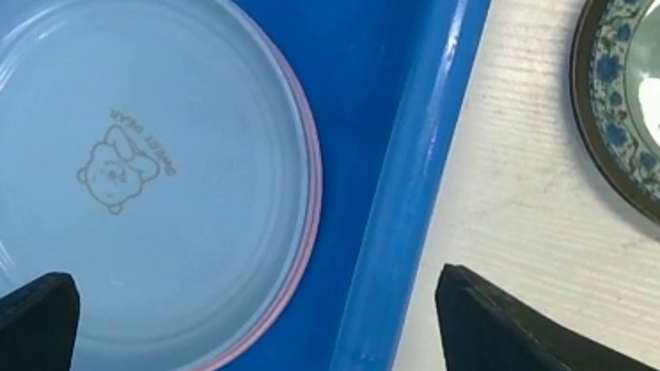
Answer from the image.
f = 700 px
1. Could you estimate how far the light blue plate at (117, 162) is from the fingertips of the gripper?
The gap is 8.2 inches.
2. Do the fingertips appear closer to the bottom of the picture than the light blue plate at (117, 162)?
Yes.
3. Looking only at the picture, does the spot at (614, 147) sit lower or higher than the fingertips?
The spot at (614, 147) is higher in the picture.
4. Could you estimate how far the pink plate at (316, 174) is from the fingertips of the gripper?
The gap is 6.4 inches.
